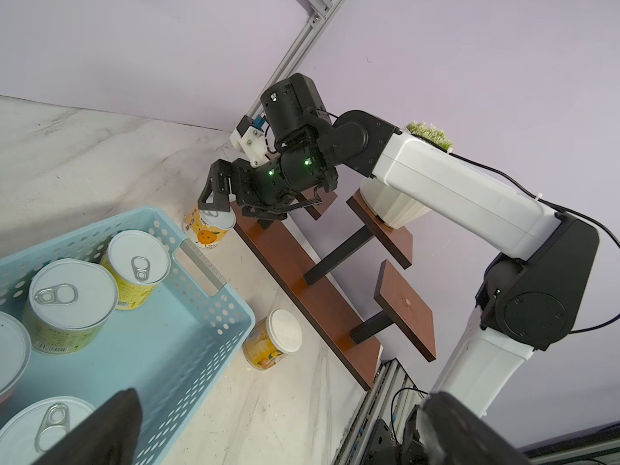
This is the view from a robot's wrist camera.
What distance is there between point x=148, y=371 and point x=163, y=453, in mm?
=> 126 millimetres
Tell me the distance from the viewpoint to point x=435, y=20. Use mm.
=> 652 millimetres
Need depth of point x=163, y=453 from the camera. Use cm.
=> 23.7 centimetres
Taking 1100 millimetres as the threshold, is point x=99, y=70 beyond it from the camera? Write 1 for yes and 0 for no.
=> 0
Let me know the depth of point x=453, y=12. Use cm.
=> 63.8 centimetres
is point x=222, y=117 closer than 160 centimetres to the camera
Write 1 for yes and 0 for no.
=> 1
